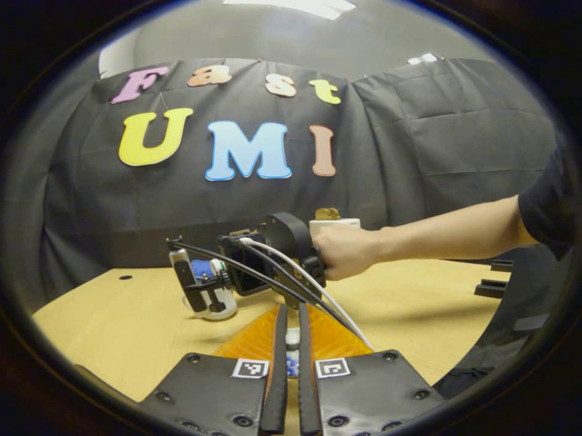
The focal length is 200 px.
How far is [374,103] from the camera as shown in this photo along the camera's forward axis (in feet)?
3.265

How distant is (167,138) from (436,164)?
4.194ft

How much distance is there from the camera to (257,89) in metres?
0.871

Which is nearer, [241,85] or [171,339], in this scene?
[171,339]

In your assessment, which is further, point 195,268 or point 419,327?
point 195,268

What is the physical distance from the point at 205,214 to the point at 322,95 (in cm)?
110.8

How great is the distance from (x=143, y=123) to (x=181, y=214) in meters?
0.573

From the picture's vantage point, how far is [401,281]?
1.461 feet

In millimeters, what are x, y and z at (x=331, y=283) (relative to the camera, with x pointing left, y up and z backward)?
(-116, -209, -507)

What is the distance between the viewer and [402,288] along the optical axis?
1.316 feet

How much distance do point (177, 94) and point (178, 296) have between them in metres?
1.059

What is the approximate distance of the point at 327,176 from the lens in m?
0.999

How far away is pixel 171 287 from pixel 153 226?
0.342 m

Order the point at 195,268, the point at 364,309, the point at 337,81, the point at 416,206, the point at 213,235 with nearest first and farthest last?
the point at 364,309, the point at 195,268, the point at 213,235, the point at 416,206, the point at 337,81

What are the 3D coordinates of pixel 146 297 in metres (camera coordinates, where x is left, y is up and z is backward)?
(0.396, -0.244, -0.377)

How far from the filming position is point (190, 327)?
275 millimetres

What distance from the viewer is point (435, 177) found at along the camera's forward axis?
737 millimetres

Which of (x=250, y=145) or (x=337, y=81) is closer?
(x=250, y=145)

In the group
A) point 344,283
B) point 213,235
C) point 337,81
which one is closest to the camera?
point 344,283

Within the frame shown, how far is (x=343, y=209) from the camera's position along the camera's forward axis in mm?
1032

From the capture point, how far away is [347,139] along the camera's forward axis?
1.060 m

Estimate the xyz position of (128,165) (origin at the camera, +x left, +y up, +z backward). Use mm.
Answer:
(712, 275, -600)

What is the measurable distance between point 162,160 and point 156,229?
1.101 feet
